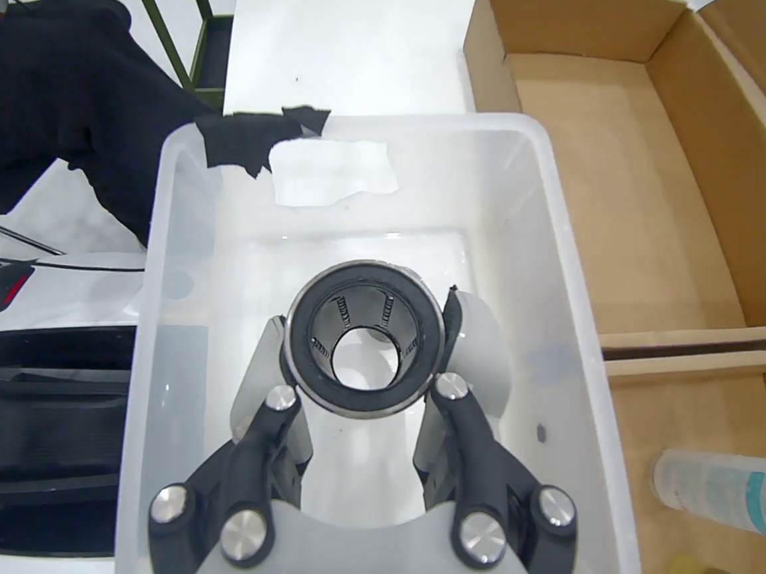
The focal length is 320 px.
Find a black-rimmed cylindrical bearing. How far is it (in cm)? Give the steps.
Location: (364, 275)
Opposite edges: (359, 419), (368, 260)
Span in pixels = √((368 − 359)² + (419 − 260)²) = 159 px
True span ≈ 5.2 cm
Distance = focal length × true span ÷ span in pixels = 320 × 5.2 ÷ 159 = 10.5 cm
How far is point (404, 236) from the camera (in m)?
0.251
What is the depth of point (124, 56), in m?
0.339
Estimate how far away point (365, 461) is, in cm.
20.7
